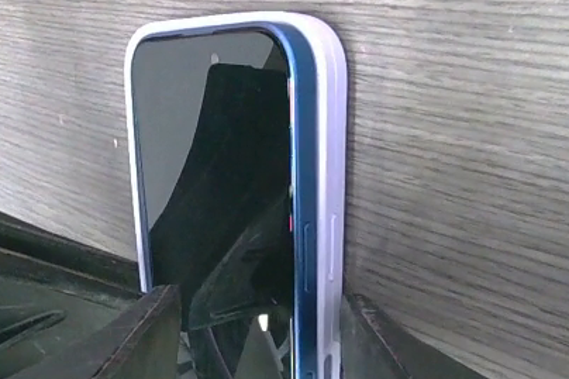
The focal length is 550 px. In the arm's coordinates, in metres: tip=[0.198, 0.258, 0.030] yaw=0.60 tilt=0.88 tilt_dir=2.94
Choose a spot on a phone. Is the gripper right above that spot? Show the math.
Phone: pixel (235, 97)
Spot straight below the gripper: (258, 305)
Offset right in the image ≈ -0.002 m
Offset up in the image ≈ 0.054 m
Image right, in the arm's axes = (cos(yaw), sin(yaw)) = (cos(0.60), sin(0.60)) = (0.825, 0.565)
Image up, in the arm's axes = (-sin(yaw), cos(yaw)) = (-0.565, 0.825)
Move = offset right × image right + offset up × image up = -0.002 × (0.825, 0.565) + 0.054 × (-0.565, 0.825) = (-0.032, 0.043) m
New position = tip + move = (0.198, 0.258) + (-0.032, 0.043) = (0.166, 0.301) m
Distance to move = √((-0.032)² + 0.043²) = 0.054 m
Lined up (within 0.02 m)? 0.054 ≥ 0.02, so no
